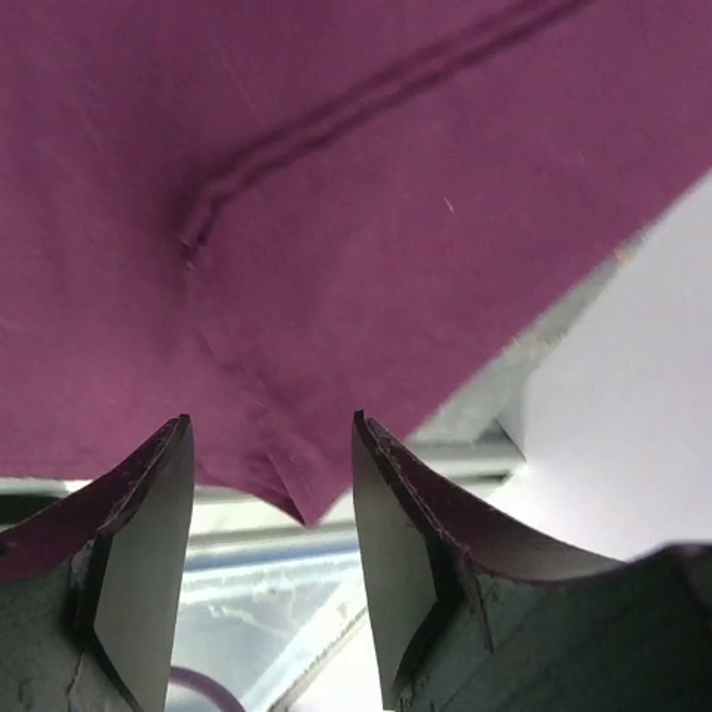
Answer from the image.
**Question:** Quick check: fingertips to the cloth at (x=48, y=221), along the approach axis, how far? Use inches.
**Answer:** around 0.9 inches

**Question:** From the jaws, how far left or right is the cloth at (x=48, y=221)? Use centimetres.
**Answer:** 4.5 centimetres left

